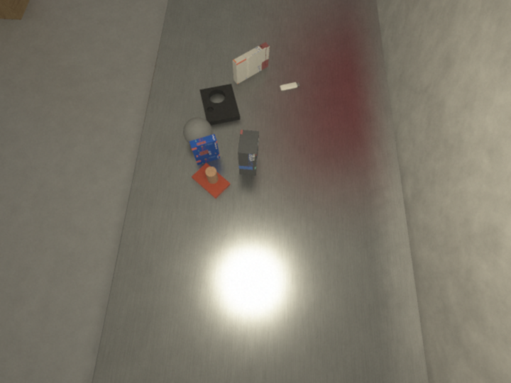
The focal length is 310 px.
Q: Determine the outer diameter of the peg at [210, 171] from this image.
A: 0.9 inches
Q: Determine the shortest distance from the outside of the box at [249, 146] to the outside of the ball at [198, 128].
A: 2.7 inches
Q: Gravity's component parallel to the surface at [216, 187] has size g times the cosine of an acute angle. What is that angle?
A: 89 deg
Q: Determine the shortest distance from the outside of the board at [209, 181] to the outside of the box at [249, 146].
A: 1.2 inches
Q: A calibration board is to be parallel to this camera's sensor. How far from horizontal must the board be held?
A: 21 deg
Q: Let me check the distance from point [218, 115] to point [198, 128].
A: 3.4 inches
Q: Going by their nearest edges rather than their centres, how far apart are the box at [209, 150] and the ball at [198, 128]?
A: 0.5 inches
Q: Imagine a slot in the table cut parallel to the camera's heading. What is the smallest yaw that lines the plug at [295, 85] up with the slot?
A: 72 deg
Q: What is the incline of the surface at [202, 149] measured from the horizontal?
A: 90 deg
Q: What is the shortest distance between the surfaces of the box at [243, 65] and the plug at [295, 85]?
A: 2.6 inches
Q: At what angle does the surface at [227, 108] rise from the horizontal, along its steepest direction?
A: 0 deg
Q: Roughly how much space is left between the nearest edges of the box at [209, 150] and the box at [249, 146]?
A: 1.8 inches
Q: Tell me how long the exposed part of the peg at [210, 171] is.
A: 1.5 inches
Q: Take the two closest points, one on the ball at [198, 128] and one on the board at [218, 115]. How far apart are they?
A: 0.4 inches
